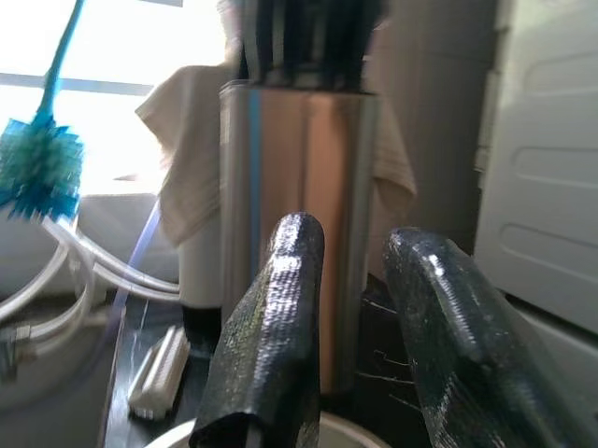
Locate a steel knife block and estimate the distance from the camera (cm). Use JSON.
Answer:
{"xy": [301, 154], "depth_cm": 25.3}

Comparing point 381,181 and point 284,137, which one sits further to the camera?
point 381,181

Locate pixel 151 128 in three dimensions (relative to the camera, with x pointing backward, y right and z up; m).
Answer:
(-0.350, -0.137, 0.085)

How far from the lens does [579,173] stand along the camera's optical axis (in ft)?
1.152

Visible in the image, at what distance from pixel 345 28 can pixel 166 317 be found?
1.067 feet

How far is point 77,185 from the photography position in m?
0.298

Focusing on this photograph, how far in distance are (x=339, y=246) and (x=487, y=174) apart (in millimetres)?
270

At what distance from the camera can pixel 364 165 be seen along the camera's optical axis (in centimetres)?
26.6

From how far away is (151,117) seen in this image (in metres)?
0.344

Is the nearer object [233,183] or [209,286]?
[233,183]

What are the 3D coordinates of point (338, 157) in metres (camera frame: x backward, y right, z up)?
(-0.257, 0.028, 0.042)

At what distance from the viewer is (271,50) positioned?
0.842 feet

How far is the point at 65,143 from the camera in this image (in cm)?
29.9

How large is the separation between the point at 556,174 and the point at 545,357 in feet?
1.274

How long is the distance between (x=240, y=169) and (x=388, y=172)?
0.652 feet

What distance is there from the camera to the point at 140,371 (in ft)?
1.000

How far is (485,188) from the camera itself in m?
0.447

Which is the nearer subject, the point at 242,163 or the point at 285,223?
the point at 285,223
